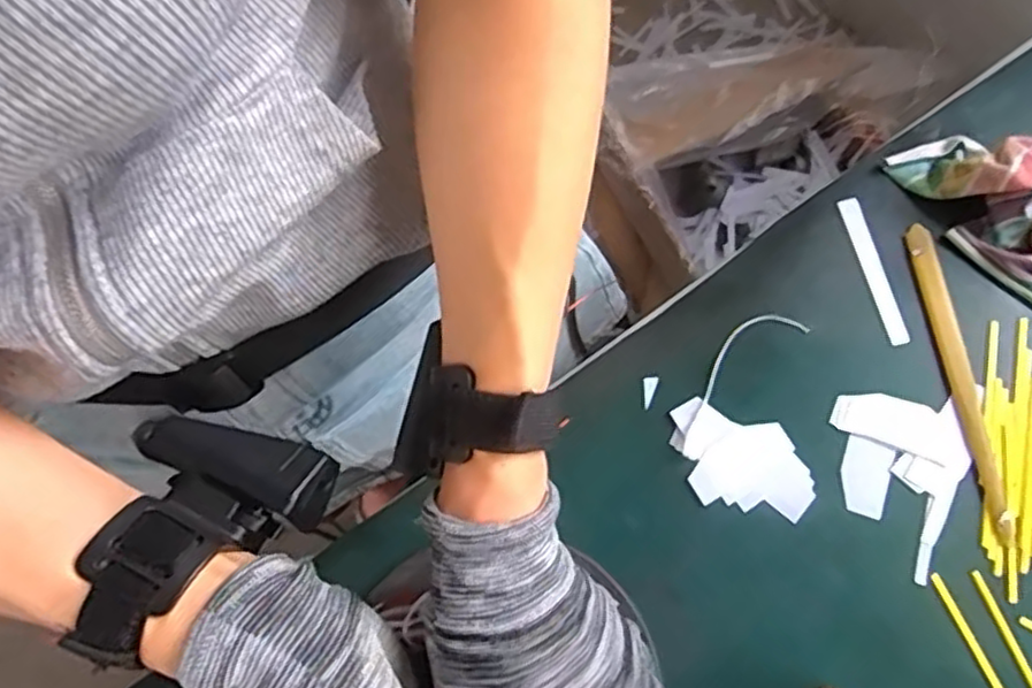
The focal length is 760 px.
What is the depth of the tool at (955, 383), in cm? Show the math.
Opposite edges: (913, 224), (1011, 548)
True size parallel to the image plane ≈ 22.4 cm
Size in the image = √((1011 - 913)² + (548 - 224)²) = 338 px
Distance from the camera = focal length × true size / size in the image = 760 × 22.4 / 338 = 50.4 cm
